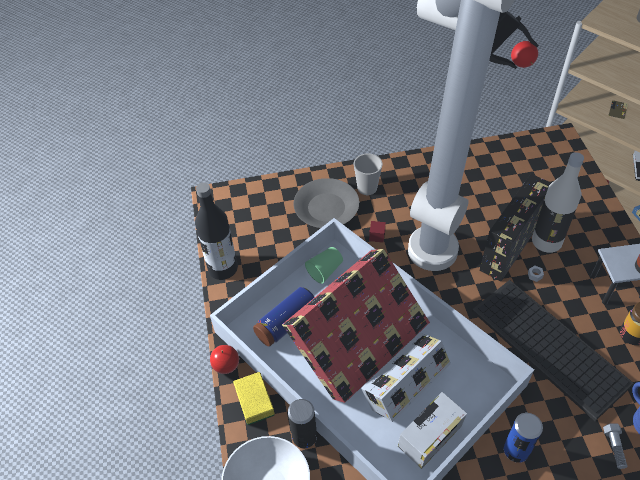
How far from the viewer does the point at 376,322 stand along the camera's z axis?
1.545m

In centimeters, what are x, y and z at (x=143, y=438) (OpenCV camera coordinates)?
(-59.6, 67.0, 237.8)

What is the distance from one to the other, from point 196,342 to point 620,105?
174.7 centimetres

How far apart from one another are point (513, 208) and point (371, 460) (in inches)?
26.18

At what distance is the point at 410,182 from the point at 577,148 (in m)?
0.492

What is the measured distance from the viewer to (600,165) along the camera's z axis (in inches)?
100.99

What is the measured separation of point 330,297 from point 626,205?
1.659 metres

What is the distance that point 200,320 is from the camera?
2.655 metres

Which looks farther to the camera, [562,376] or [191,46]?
[191,46]

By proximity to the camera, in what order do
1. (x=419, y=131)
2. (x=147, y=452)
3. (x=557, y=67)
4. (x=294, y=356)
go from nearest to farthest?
(x=294, y=356) < (x=147, y=452) < (x=419, y=131) < (x=557, y=67)

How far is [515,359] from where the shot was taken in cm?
150.9

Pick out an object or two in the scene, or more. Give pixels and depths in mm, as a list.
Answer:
- plate (326,202): 1893 mm
- jar (279,314): 1607 mm

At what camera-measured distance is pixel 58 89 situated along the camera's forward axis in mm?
3510

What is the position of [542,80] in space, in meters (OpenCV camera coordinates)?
(1.080, -0.775, 3.421)

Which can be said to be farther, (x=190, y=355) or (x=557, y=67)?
(x=557, y=67)

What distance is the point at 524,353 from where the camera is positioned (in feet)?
5.198

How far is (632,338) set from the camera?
158.0 centimetres

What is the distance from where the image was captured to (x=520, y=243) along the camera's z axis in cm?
170.0
